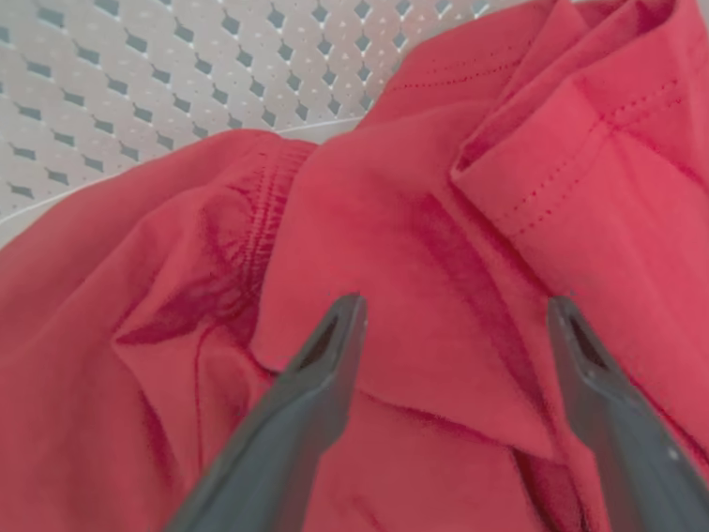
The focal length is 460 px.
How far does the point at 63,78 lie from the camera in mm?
147

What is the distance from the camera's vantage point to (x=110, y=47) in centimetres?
14.3

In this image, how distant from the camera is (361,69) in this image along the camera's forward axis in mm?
178

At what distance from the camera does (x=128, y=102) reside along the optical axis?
163 millimetres

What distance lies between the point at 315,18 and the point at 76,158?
0.095 metres

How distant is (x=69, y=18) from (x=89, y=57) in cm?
1.4

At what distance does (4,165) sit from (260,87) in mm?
85

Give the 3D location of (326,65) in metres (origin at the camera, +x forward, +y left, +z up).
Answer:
(0.173, 0.009, 0.073)

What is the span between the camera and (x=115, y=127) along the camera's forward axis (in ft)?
0.558

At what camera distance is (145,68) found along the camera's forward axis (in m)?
0.154

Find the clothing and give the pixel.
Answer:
(431, 245)

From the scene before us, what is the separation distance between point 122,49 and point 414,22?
8.9 cm

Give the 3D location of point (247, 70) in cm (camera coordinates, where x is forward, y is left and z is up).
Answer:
(16.7, 3.5, 6.6)

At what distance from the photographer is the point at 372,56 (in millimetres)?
173

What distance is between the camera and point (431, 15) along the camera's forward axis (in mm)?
154
